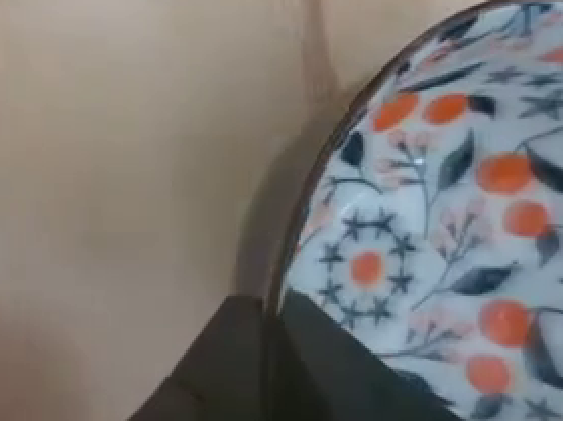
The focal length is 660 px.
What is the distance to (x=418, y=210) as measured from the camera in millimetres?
170

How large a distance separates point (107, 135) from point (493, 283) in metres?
0.106

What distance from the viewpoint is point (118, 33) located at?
15.6 cm

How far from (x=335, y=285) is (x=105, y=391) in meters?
0.068

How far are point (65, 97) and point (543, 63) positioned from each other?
0.111 meters

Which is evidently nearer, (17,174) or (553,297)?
(17,174)

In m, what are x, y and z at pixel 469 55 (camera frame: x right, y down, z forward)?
(0.041, -0.034, 0.151)

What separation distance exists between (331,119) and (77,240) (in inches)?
2.86

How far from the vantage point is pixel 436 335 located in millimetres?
175

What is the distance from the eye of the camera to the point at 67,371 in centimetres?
16.7

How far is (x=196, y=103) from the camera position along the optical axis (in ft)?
0.538

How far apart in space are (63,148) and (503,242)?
0.375 ft

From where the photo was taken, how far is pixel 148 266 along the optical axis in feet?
0.551

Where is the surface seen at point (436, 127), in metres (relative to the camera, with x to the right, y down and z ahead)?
(0.037, -0.020, 0.164)

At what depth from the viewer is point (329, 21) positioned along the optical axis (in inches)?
6.67

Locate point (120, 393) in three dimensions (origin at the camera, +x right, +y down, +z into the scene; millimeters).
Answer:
(-43, 49, 172)

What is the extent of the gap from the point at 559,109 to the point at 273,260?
78 millimetres

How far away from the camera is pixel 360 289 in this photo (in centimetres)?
16.6

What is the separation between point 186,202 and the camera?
6.60 inches
